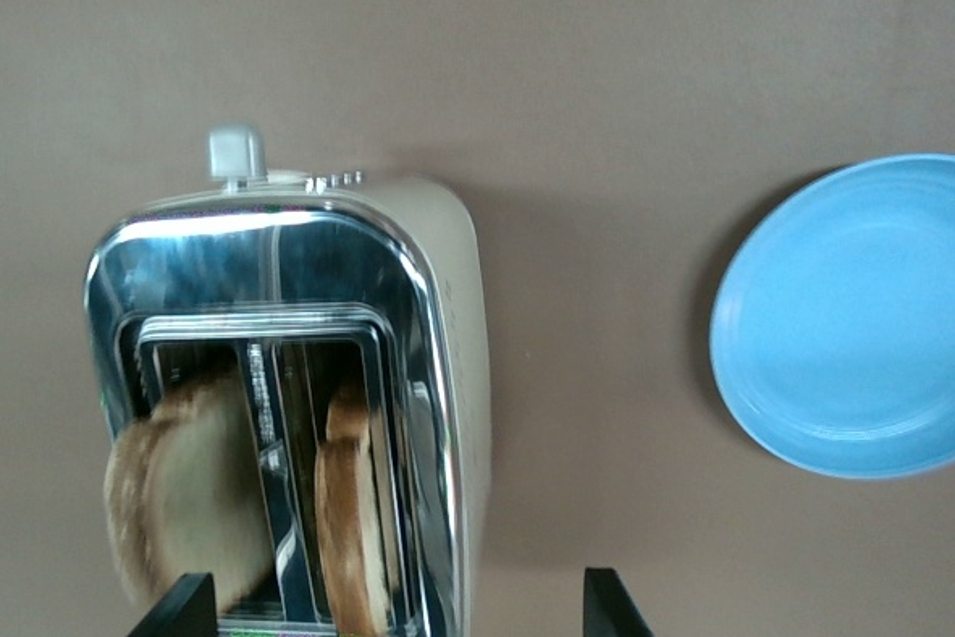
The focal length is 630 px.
**Question:** Suppose the image were accidentally flipped top-to-bottom. On which side of centre would the blue plate at x=834, y=306 then be, right or left?
A. right
B. left
**Answer:** A

**Question:** Pushing the toaster leftward: does that bring it nearer the image centre?
A. no
B. yes
**Answer:** A

**Question:** If the camera rolled a full turn around its lens axis, which side of the image would the toaster be on, left or right?
A. left
B. right
**Answer:** A

**Question:** Would the blue plate at x=834, y=306 mostly fit inside a crop of the image's right half?
A. yes
B. no
**Answer:** A

